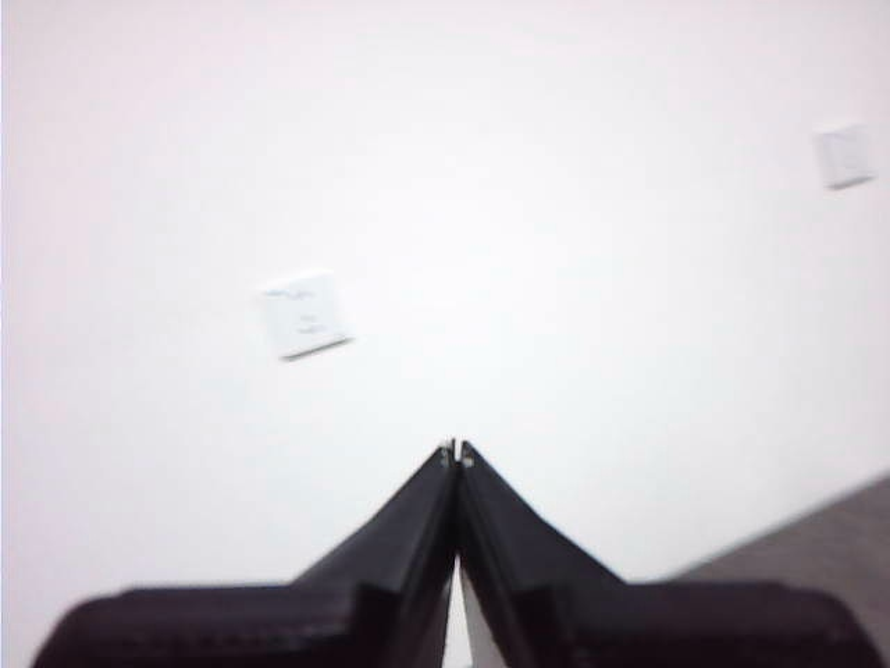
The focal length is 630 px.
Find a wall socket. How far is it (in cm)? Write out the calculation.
Position in the image: (303, 313)
Edge pixels: (292, 279), (316, 353)
Size in the image = √((316 − 292)² + (353 − 279)²) = 78 px
Real size ≈ 9.6 cm
Depth = focal length × real size / size in the image = 630 × 9.6 / 78 = 77.5 cm
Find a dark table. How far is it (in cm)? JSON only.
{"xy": [821, 535], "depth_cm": 90.0}
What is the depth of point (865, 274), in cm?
98.7
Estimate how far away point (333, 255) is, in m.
0.79
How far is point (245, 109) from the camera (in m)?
0.75
